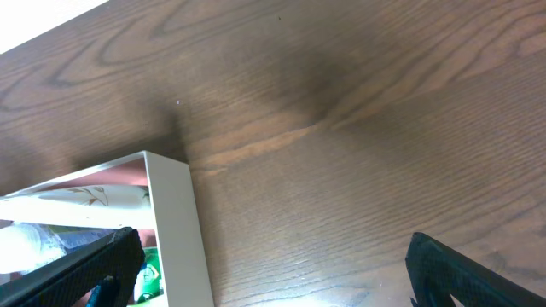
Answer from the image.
Prompt: How far back from the lens is the surface at (543, 155)?
Response: The surface at (543, 155) sits about 286 mm away.

Prompt: Camera-to-surface at (296, 290) range?
Response: 310 mm.

Prompt: The surface at (376, 38) or the surface at (401, 231), farther from camera?
Response: I think the surface at (376, 38).

Prompt: What's the depth of the surface at (302, 253) in this frame?
Response: Roughly 317 mm.

Prompt: What is the distance between the camera and the surface at (525, 134)?
Response: It's roughly 294 mm from the lens.

Prompt: I'm wondering how far the surface at (525, 134) is from the surface at (296, 290).
Response: About 301 mm apart.

Prompt: Depth of the surface at (524, 124) from the viewer?
Response: It's roughly 296 mm from the lens.

